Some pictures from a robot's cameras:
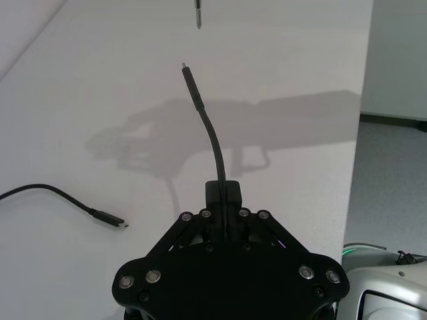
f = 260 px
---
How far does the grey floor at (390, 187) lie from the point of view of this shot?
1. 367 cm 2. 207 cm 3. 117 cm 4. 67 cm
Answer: 3
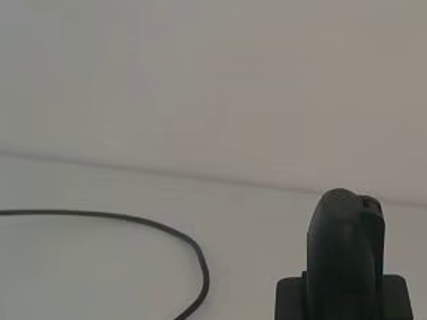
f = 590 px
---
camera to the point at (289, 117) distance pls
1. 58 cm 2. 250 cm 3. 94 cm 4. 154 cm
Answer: 1
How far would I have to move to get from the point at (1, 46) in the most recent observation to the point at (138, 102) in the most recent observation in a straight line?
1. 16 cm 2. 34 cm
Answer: 1
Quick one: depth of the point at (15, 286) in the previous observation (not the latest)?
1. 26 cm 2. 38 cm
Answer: 1
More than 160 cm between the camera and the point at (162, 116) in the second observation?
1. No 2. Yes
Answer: 1
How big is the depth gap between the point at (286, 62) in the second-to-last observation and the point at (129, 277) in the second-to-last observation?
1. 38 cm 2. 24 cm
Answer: 2
